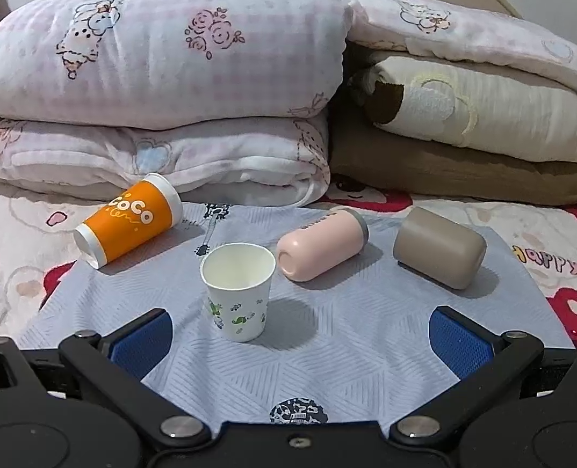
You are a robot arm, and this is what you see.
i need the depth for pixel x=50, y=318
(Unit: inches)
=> 14.8
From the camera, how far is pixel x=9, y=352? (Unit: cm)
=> 7.4
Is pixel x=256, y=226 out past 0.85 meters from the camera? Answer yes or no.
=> No
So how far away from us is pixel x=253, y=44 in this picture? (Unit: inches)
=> 18.9
